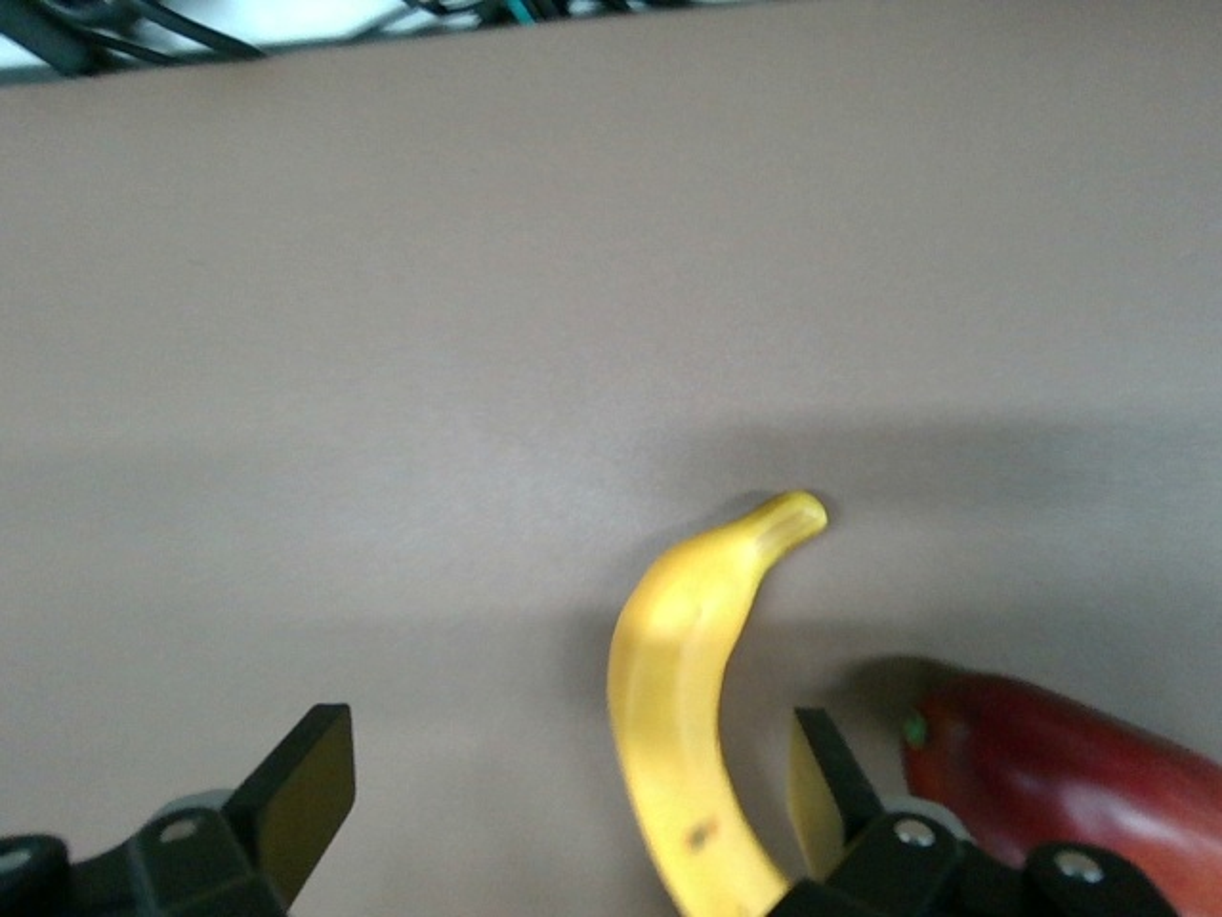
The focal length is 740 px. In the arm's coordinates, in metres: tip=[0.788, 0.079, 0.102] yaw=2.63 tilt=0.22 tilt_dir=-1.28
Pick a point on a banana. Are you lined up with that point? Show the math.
Banana: at (684, 616)
Where the gripper would land: (617, 682)
Error right in the picture ~ 0.021 m
Error up in the picture ~ 0.020 m
Picture right, in the arm's axes = (cos(yaw), sin(yaw)) = (cos(2.63), sin(2.63)) = (-0.872, 0.490)
Picture up, in the arm's axes = (-sin(yaw), cos(yaw)) = (-0.490, -0.872)
Move = error right * picture right + error up * picture up = 0.021 * (-0.872, 0.490) + 0.020 * (-0.490, -0.872) = (-0.028, -0.007) m
New position = tip + move = (0.788, 0.079) + (-0.028, -0.007) = (0.760, 0.072) m
Length of the move = sqrt((-0.028)**2 + (-0.007)**2) = 0.029 m
Lined up (within 0.02 m)? 0.029 >= 0.02, so no
